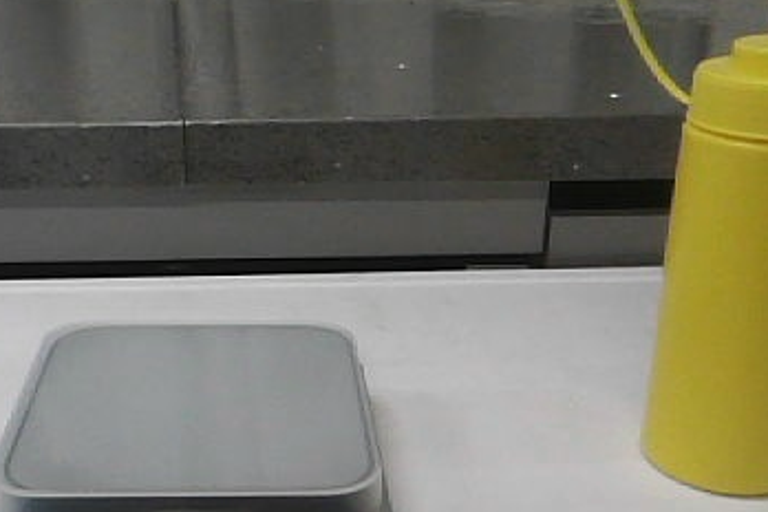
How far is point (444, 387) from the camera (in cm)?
52.3
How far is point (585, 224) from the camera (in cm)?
66.7
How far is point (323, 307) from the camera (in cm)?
61.7
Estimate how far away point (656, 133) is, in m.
0.628
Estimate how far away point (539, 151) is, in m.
0.627
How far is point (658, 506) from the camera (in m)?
0.429
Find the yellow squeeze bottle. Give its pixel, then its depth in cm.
(764, 204), 38.9 cm
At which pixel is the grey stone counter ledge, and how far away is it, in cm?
(369, 87), 129.1 cm
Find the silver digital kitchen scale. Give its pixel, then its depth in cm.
(162, 493), 37.8 cm
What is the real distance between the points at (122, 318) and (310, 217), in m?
0.137
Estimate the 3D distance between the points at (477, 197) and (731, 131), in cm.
27.0
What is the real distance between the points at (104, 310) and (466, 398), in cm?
22.0
